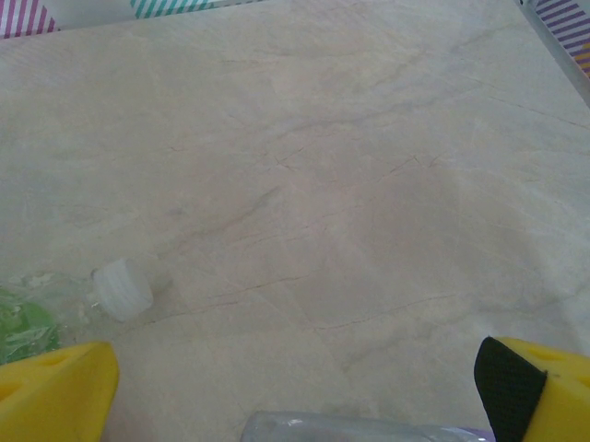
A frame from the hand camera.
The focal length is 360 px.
Question: Looking at this photo, what's the depth of the white bottle cap at (x=123, y=289), in mm? Return JSON.
Answer: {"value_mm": 187}

Question: how far away is the spot at (x=525, y=176) from the camera in this shot
(in mm) Return JSON.
Answer: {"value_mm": 245}

Question: farther from camera: the spot at (x=477, y=282) than the spot at (x=470, y=180)? Return JSON.
Answer: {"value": false}

Question: Which is the more distant of the spot at (x=544, y=181) and the spot at (x=68, y=412)? Return JSON.
Answer: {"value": "spot at (x=544, y=181)"}

Question: distance camera the spot at (x=351, y=173)
(in mm) Return JSON.
Answer: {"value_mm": 260}

Question: dist the spot at (x=351, y=173) to the spot at (x=525, y=176), in mm? Return JSON.
Answer: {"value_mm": 117}

